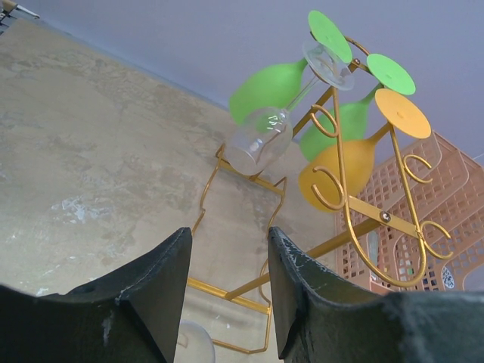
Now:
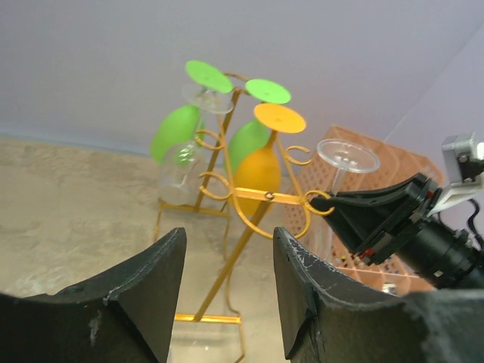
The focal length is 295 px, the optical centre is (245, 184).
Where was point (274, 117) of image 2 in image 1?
[395, 110]
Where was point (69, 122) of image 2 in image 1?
[145, 44]
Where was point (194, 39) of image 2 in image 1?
out of view
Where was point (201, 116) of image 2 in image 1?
[302, 82]
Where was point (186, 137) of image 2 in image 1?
[279, 102]
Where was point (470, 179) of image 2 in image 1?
moved
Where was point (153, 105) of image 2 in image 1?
[237, 50]
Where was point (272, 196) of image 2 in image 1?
[388, 218]
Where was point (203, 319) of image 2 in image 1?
[233, 299]
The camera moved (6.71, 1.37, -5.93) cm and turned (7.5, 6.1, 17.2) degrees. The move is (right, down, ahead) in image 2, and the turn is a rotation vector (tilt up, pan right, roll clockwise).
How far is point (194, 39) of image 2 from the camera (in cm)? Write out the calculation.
Same point in image 1: out of view, so can't triangulate
Depth by eye ≈ 62.7 cm
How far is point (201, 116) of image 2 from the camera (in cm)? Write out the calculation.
Same point in image 1: (302, 82)
Lens distortion: small
Without the rotation = (302, 82) rotated by (-7.5, -6.1, -17.2) degrees = (243, 117)
Shift in x = 243 - 201 = 42 px
Pixels from centre = 243 - 245 = -2 px
Depth = (focal length * move right - pixels from centre * move ahead) / shift = (295 * 6.71 - (-2) * (-5.93)) / 42 = (1979.45 - 11.86) / 42 = 1967.59 / 42 = 46.8 cm
